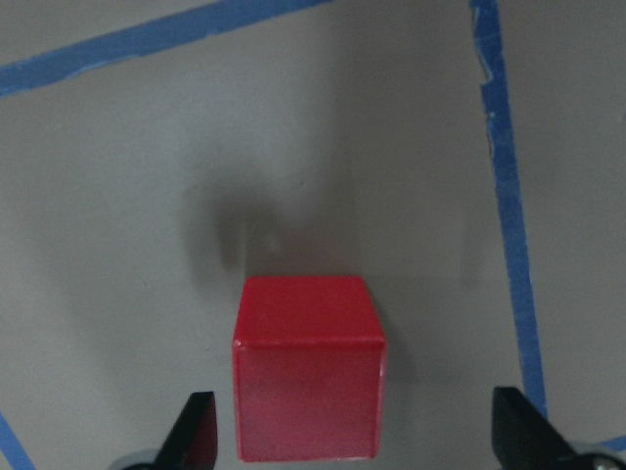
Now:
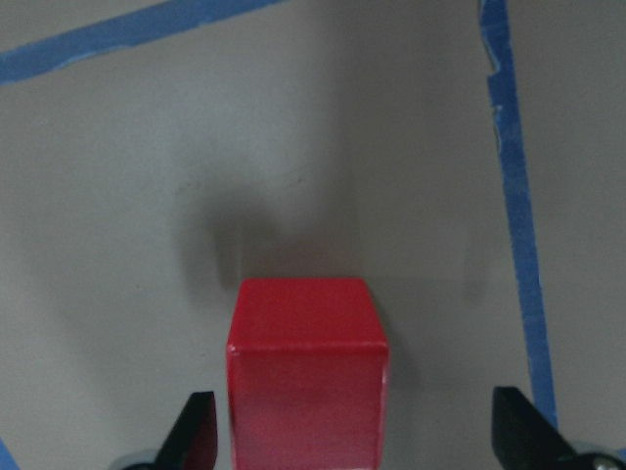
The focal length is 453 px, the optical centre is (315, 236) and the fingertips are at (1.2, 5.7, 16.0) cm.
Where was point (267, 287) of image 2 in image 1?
[270, 285]
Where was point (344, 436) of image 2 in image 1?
[344, 426]
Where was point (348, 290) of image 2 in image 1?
[348, 287]
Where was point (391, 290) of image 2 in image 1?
[389, 287]
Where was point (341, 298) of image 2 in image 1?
[341, 295]
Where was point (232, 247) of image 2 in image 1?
[236, 247]
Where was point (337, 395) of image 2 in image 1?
[337, 388]
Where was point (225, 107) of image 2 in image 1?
[231, 113]
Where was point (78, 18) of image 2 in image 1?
[90, 29]
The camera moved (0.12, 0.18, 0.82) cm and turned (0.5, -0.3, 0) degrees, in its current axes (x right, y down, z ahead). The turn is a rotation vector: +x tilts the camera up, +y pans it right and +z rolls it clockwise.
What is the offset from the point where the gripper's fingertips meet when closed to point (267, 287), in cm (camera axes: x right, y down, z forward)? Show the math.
Match in image 1: (270, 285)
Lens distortion: small
With the camera's turn undone = (270, 285) rotated by (-0.5, 0.3, 0) degrees = (272, 289)
Disparity in x = 272 − 267 = 5 px, too small to triangulate
Depth by eye ≈ 17.1 cm
Right of the camera = (x − centre x) × depth / focal length = (267 − 315) × 17.1 / 453 = -1.8 cm
Down from the camera = (y − centre y) × depth / focal length = (287 − 236) × 17.1 / 453 = 1.9 cm
Offset = (right, down, depth) − fingertips = (-1.8, 1.9, 17.1) − (1.2, 5.7, 16.0) = (-3.0, -3.8, 1.1) cm
Would closing now pinch that exact spot? no
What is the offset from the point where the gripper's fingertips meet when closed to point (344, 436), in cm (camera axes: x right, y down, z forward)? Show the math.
Match in image 1: (344, 426)
Lens distortion: small
With the camera's turn undone = (344, 426) rotated by (-0.5, 0.3, 0) degrees = (346, 431)
Disparity in y = 431 − 436 = -5 px, too small to triangulate
Depth by eye ≈ 14.1 cm
Right of the camera = (x − centre x) × depth / focal length = (344 − 315) × 14.1 / 453 = 0.9 cm
Down from the camera = (y − centre y) × depth / focal length = (436 − 236) × 14.1 / 453 = 6.2 cm
Offset = (right, down, depth) − fingertips = (0.9, 6.2, 14.1) − (1.2, 5.7, 16.0) = (-0.3, 0.5, -1.9) cm
Would closing now pinch that exact spot? yes
